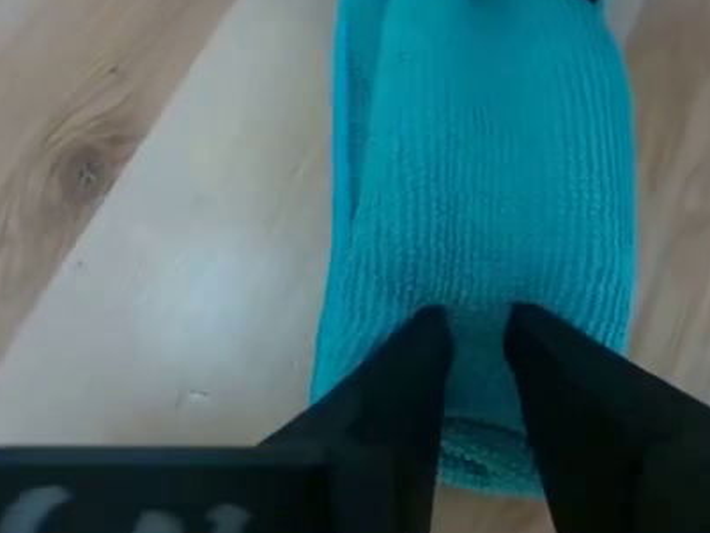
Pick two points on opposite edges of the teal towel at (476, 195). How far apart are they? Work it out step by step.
Physical size ≈ 5.8 cm
Opposite edges: (335, 186), (633, 207)
Size in the image = √((633 - 335)² + (207 - 186)²) = 299 px
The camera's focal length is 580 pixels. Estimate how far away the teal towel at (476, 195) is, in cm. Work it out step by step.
Distance from the camera = focal length · physical size / size in the image = 580 · 5.8 / 299 = 11.3 cm
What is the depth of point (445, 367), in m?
0.09
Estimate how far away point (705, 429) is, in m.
0.06
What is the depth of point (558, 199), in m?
0.10
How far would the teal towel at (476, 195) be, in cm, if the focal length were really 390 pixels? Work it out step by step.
Distance from the camera = focal length · physical size / size in the image = 390 · 5.8 / 299 = 7.6 cm
